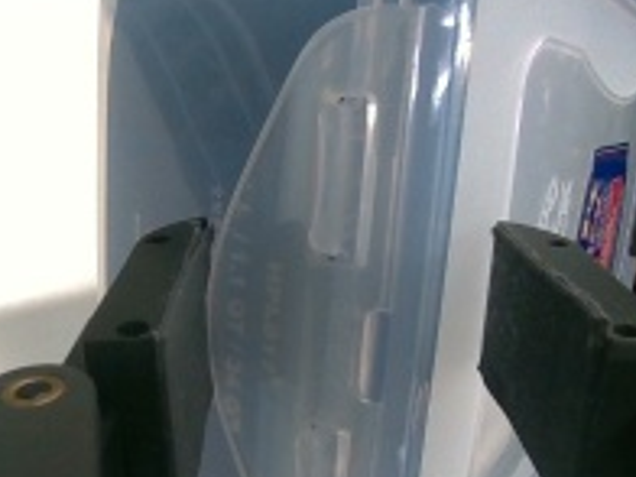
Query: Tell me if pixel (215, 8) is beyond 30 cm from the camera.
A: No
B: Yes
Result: A: No
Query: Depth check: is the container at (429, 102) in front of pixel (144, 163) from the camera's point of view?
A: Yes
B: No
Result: A: Yes
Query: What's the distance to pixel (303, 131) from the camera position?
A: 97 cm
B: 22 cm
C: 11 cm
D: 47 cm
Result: C: 11 cm
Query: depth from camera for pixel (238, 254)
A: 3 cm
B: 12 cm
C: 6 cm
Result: B: 12 cm
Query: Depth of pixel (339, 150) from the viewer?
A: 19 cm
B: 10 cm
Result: B: 10 cm
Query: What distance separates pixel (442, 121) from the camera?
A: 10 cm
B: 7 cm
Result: A: 10 cm
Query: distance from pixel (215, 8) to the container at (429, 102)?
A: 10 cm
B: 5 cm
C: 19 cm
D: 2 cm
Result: B: 5 cm
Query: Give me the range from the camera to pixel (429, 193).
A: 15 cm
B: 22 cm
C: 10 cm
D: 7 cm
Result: C: 10 cm
